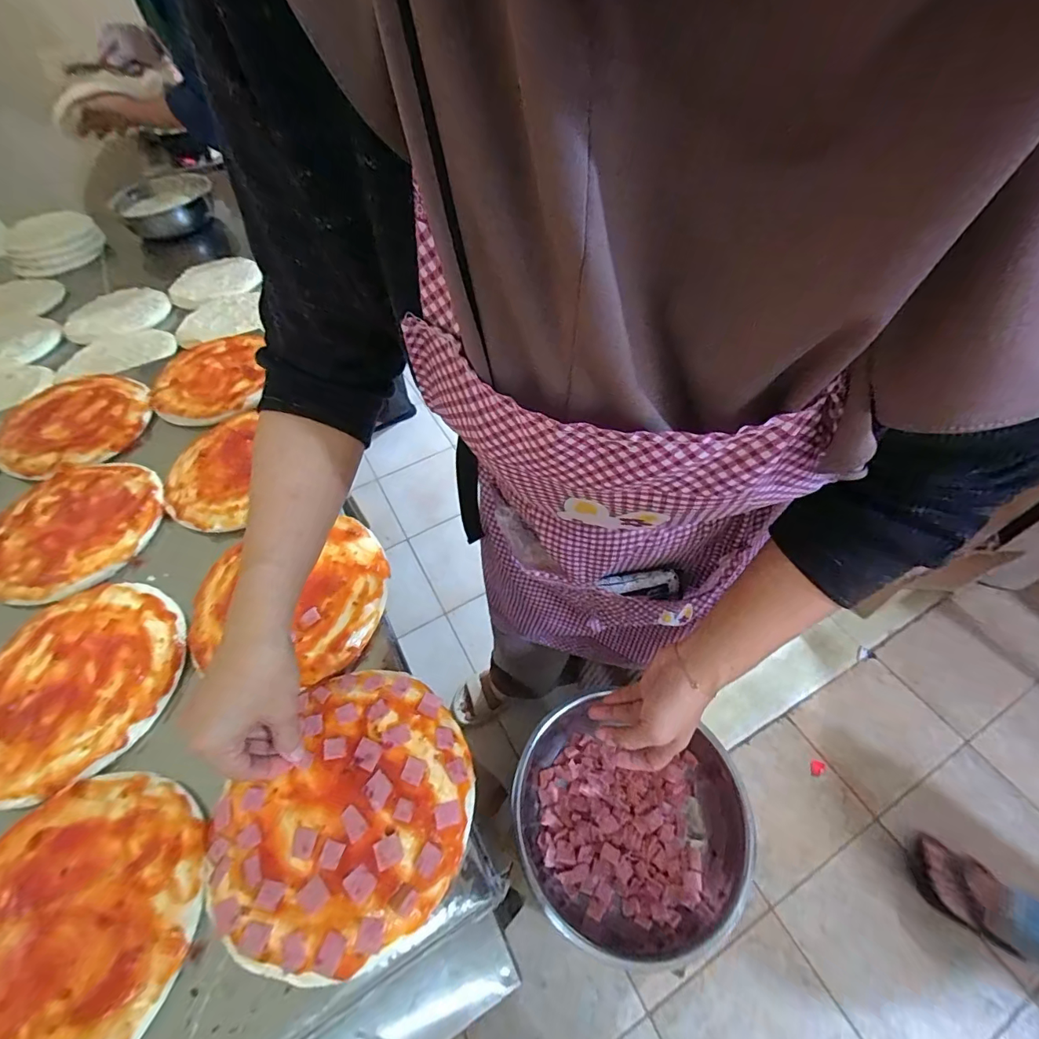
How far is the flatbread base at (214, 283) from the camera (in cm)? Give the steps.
Edge pixels: (168, 296), (258, 268)
True size: about 21.2 cm
Apparent size = sqrt((258 - 168)^2 + (296 - 268)^2) = 94 px
Focal length: about 460 px
Depth = focal length * true size / apparent size = 460 * 21.2 / 94 = 103.7 cm
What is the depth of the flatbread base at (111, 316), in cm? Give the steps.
Edge pixels: (63, 327), (170, 300)
True size: about 23.6 cm
Apparent size = sqrt((170 - 63)^2 + (327 - 300)^2) = 110 px
Depth = focal length * true size / apparent size = 460 * 23.6 / 110 = 98.7 cm
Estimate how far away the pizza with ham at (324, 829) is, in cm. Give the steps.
Edge pixels: (340, 675), (340, 983)
True size: about 23.6 cm
Apparent size = 983 - 675 = 308 px
Depth = focal length * true size / apparent size = 460 * 23.6 / 308 = 35.2 cm
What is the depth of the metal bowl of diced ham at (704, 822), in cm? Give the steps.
Edge pixels: (607, 693), (609, 961)
True size: about 31.4 cm
Apparent size = sqrt((609 - 607)^2 + (961 - 693)^2) = 268 px
Depth = focal length * true size / apparent size = 460 * 31.4 / 268 = 53.9 cm
